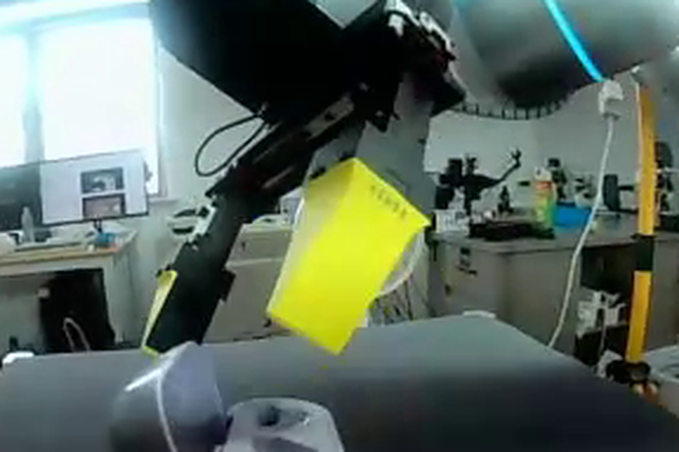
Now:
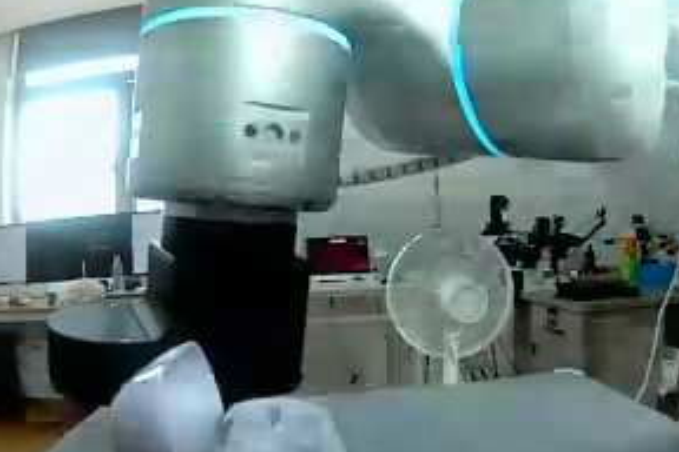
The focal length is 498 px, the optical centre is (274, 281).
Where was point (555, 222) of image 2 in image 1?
[467, 163]
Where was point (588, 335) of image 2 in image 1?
[501, 275]
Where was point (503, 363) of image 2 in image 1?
[417, 303]
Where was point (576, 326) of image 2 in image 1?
[489, 266]
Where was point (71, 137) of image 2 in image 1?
out of view
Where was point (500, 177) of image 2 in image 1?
hidden
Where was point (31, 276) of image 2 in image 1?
out of view
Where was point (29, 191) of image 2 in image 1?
out of view
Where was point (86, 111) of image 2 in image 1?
out of view
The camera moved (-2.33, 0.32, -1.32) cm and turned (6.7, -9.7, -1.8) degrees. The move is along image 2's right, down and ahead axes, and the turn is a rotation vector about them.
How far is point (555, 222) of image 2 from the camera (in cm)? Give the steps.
In image 1: (467, 163)
Lens distortion: too large to triangulate
Estimated depth ~ 169.6 cm
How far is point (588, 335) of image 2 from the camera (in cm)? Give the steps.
In image 1: (501, 275)
Lens distortion: too large to triangulate
Estimated depth ~ 129.3 cm
